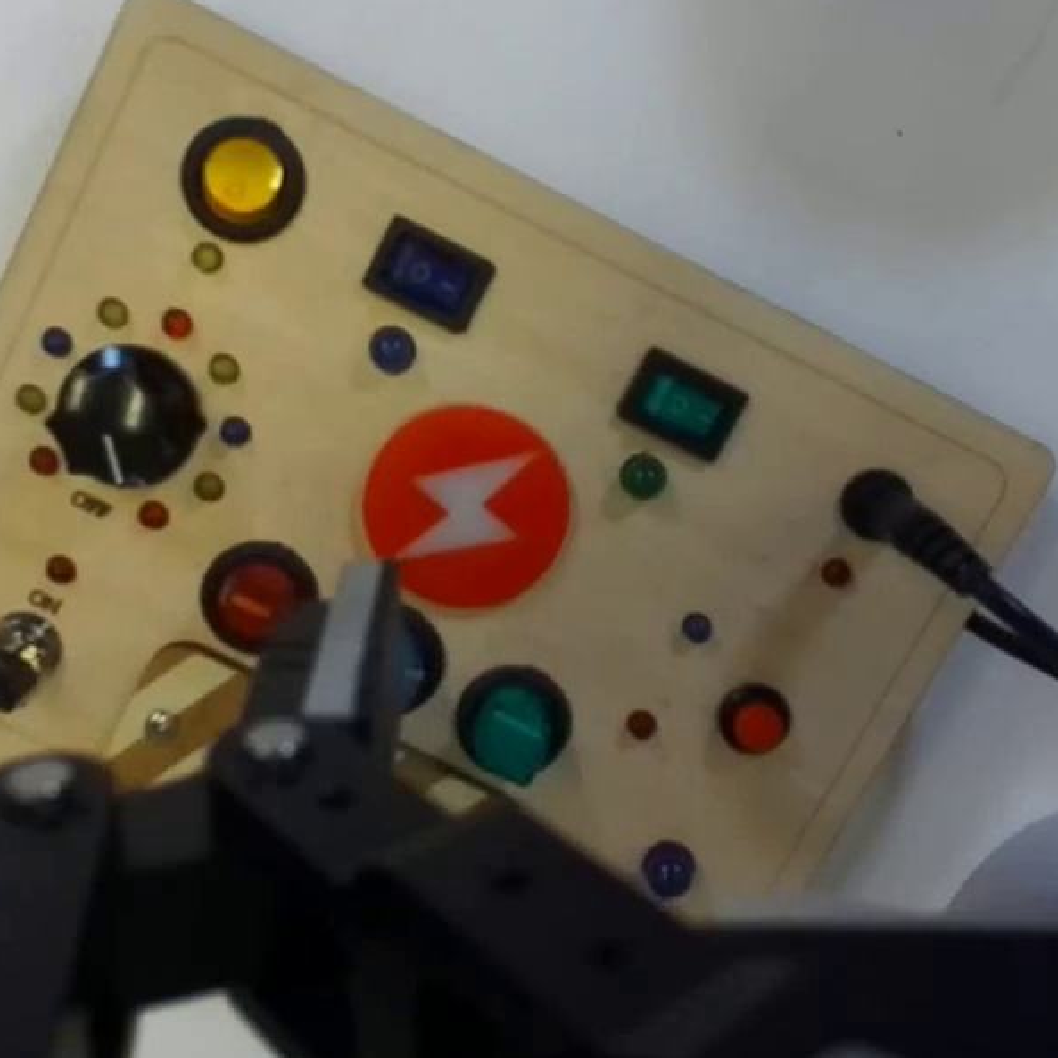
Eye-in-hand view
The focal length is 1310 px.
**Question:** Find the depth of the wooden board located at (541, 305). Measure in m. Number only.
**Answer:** 0.244

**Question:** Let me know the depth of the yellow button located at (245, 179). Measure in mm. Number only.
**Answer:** 238

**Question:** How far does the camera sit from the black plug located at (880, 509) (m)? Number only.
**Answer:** 0.240

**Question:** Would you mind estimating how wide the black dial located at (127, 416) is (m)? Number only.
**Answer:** 0.026

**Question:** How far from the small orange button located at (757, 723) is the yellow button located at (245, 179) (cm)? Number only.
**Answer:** 13.9

